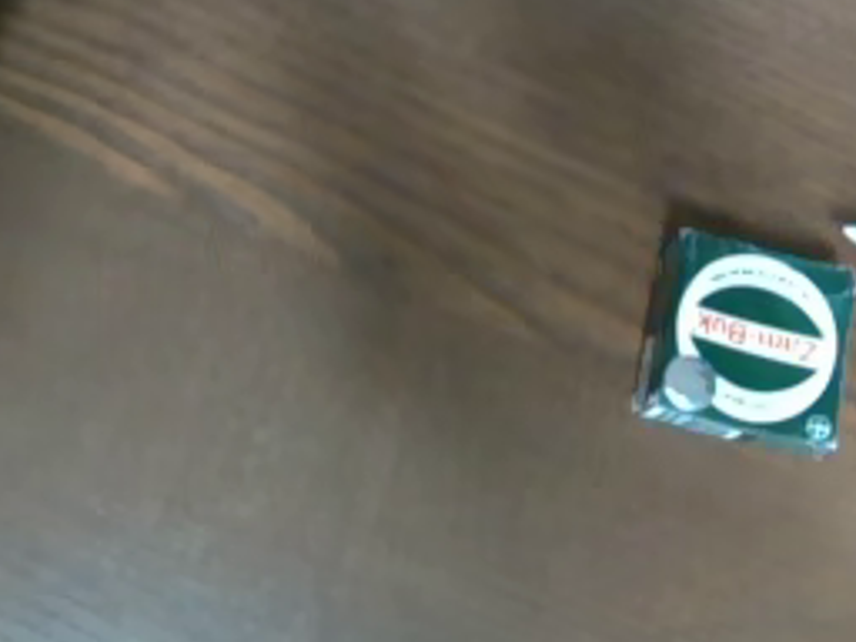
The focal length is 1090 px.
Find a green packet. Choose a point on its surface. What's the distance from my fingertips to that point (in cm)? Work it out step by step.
Where the fingertips would meet: pixel (416, 621), depth ≈ 9.5 cm
Green packet: pixel (747, 312), depth ≈ 35.9 cm
Ahead = object depth − fingertip depth = 35.9 − 9.5 = 26.4 cm
Right of the fingertips ≈ 10.7 cm
Down from the fingertips ≈ -0.9 cm
Distance = √(ahead² + right² + down²) = √(26.4² + 10.7² + (-0.9)²) = 28.5 cm
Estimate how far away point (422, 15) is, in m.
0.408
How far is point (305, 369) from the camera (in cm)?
36.5
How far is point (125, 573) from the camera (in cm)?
34.0
